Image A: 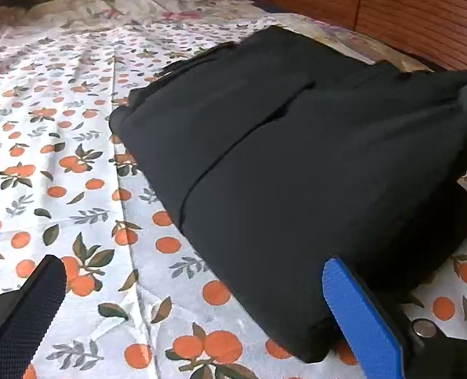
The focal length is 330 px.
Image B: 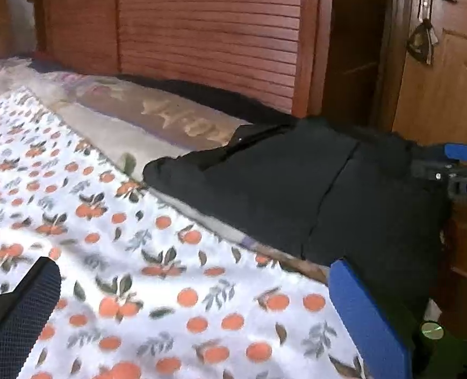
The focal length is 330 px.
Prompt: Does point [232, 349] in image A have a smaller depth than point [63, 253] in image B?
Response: Yes.

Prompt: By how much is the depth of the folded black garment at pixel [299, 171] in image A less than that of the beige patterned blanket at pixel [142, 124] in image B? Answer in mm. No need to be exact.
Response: 418 millimetres.

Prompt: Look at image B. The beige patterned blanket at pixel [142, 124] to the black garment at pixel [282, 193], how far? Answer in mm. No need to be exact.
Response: 385 millimetres.

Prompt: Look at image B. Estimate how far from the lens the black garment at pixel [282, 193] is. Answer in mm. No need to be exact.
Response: 333 millimetres.

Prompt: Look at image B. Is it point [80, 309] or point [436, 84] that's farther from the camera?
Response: Point [436, 84].

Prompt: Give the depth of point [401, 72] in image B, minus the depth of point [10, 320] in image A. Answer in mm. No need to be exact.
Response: 925 millimetres.

